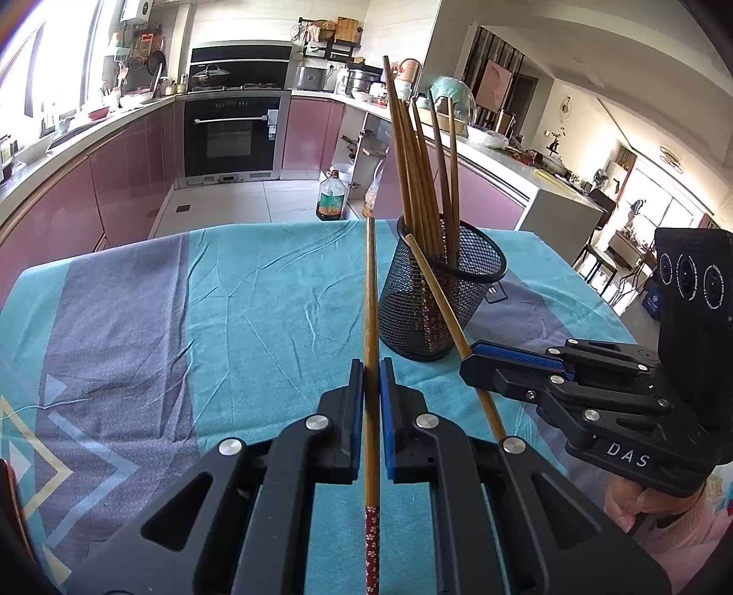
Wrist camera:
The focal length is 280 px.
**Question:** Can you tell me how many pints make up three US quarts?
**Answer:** Three US quarts make six US pints.

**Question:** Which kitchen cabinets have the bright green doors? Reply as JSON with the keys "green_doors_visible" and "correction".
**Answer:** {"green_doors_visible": false, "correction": "The cabinet doors are a purplish-pink colour, not bright green."}

**Question:** How far back from the lens is the point at (546, 500) (meters)? Number only.
**Answer:** 0.04

**Question:** what is distance of the point at (212, 141) to the camera
Give it in meters. Number only.
**Answer:** 1.57

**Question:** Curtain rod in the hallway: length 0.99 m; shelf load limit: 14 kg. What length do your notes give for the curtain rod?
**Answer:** 0.99 m

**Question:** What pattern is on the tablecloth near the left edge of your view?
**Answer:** It has zigzag lines and triangles.

**Question:** Looking at this photo, is the plastic oil bottle near (331, 197) farther from the camera than the point at (273, 177)?
**Answer:** No.

**Question:** between the point at (411, 445) and the point at (188, 114) which is further from camera
**Answer:** point at (188, 114)

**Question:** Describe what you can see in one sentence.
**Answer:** A black gripper holds a wooden stick above a cloth-covered table with a holder of similar sticks, while a second gripper held by a person reaches in from the right and a kitchen fills the background.

